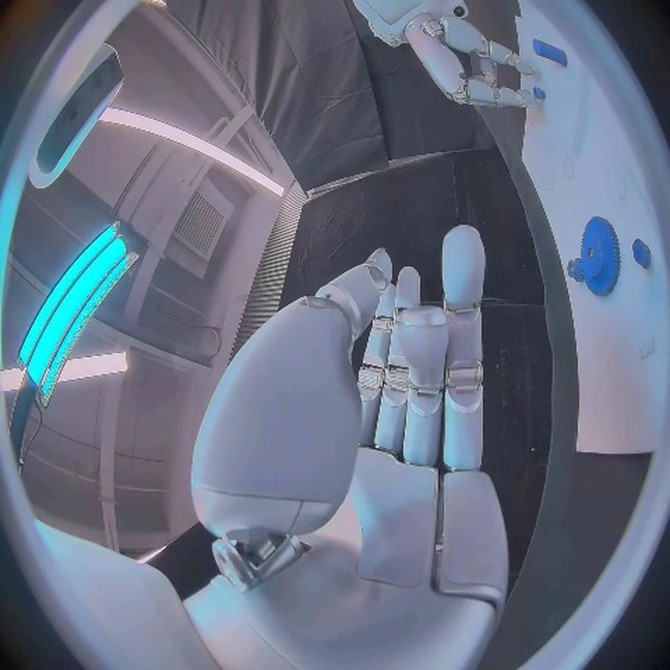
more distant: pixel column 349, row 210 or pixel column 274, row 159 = Pixel column 274, row 159.
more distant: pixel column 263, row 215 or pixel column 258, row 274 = Pixel column 263, row 215.
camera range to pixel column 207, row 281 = 145 cm.
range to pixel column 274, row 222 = 142 cm.
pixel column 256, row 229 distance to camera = 152 cm.
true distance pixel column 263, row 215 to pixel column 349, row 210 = 100 cm.
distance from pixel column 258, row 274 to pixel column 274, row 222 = 42 cm.
